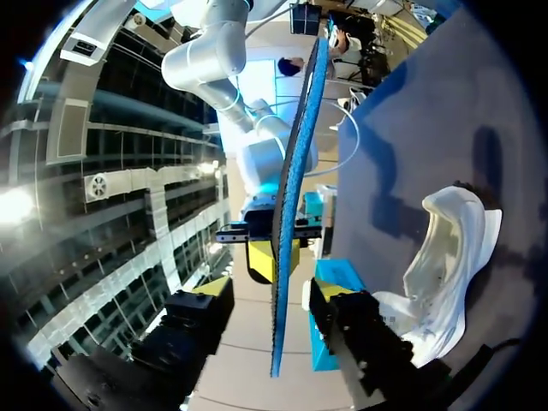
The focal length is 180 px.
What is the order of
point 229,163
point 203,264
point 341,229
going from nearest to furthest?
point 341,229 → point 229,163 → point 203,264

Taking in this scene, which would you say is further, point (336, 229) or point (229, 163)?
point (229, 163)

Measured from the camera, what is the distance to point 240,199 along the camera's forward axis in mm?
2520

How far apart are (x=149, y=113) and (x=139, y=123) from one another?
1.606ft

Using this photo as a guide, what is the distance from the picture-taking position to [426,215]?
0.821 ft

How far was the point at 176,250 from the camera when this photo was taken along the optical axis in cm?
591.2

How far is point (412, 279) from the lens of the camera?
0.17 metres

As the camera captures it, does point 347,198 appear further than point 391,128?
Yes

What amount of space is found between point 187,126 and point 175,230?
3.85m

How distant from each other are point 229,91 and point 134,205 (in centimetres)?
535.1

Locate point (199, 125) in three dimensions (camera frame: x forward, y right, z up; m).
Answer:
(6.103, -2.852, 3.285)

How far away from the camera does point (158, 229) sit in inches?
194.31

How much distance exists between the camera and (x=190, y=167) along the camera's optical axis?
20.960 feet

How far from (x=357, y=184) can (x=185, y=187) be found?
6808 millimetres

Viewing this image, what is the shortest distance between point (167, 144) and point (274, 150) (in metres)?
6.46

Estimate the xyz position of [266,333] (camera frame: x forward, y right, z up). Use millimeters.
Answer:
(1908, -72, -1563)

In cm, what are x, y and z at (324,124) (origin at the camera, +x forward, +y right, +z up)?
(191.9, 61.2, 101.0)

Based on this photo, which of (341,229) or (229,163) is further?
(229,163)

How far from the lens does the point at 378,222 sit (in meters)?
0.46

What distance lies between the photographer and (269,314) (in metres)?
2.17

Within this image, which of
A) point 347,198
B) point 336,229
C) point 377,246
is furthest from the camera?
point 336,229

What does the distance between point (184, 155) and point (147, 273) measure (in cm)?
446.0

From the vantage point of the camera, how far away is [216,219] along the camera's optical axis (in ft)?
26.48
